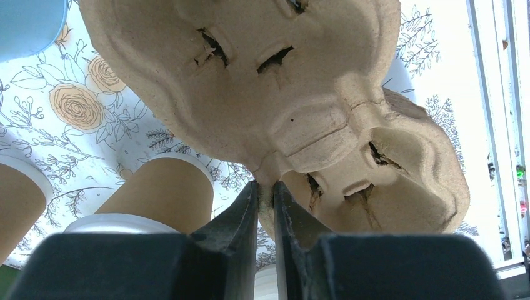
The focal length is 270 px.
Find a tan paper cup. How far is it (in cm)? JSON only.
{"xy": [26, 190], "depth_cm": 21.9}
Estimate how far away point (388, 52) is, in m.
0.11
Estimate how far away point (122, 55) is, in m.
0.10
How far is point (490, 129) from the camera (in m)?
0.21
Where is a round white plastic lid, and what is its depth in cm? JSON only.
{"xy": [102, 223], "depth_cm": 13.5}
